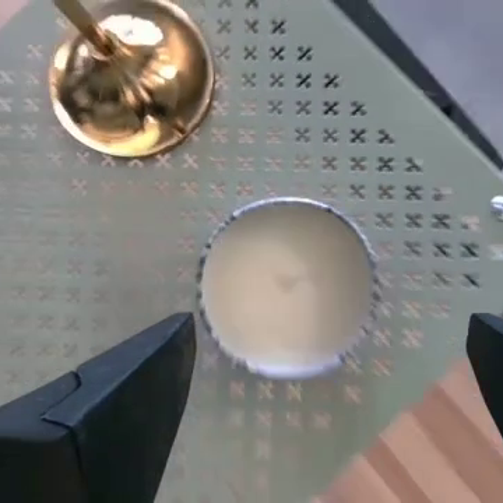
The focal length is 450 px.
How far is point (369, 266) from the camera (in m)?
0.152
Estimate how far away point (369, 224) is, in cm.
18.3
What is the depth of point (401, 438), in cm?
32.5
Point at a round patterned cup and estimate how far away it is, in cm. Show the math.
Pixel: (287, 274)
Opposite edges: (288, 197), (288, 377)
Apparent size = 377 − 197 = 180 px
Actual size ≈ 6.0 cm
Distance = focal length × actual size / apparent size = 450 × 6.0 / 180 = 15.0 cm
